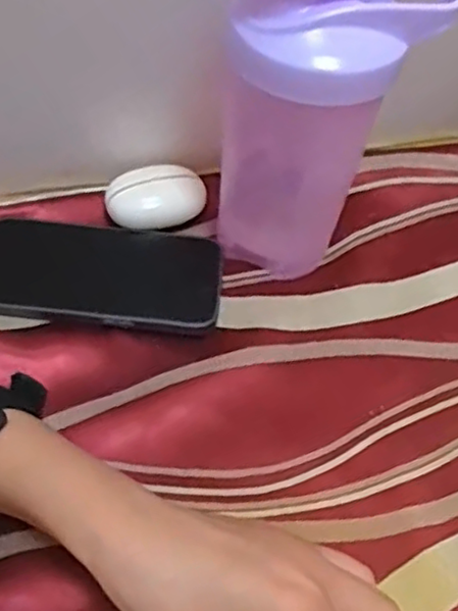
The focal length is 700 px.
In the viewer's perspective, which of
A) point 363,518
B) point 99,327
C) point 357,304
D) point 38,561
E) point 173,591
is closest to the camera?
point 173,591

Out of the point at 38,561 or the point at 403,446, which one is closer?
the point at 38,561

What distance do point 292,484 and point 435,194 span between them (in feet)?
0.812

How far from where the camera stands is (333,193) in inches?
16.27

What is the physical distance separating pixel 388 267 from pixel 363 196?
58 millimetres

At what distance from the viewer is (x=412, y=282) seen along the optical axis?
17.79 inches

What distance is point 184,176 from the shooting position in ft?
1.468

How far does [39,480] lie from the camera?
271 millimetres

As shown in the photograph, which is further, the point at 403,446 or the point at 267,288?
the point at 267,288

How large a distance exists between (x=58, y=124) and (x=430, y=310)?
0.262 m

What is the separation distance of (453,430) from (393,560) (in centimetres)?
8.7

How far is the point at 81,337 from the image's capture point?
389 millimetres

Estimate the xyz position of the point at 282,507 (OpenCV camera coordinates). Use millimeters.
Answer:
(27, 102, 346)

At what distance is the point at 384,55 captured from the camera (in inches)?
13.22

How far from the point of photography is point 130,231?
0.437 meters

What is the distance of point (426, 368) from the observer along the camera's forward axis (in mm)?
410

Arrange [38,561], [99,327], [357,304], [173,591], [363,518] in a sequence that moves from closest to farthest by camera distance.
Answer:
[173,591] < [38,561] < [363,518] < [99,327] < [357,304]

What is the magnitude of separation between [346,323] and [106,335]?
0.144m

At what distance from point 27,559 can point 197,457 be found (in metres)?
0.097

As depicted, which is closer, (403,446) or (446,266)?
(403,446)

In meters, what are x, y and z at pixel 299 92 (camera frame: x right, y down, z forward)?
(0.033, -0.101, 0.345)

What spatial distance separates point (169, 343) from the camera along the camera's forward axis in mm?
394

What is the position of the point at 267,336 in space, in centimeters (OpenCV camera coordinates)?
(2.3, 1.8, 41.1)
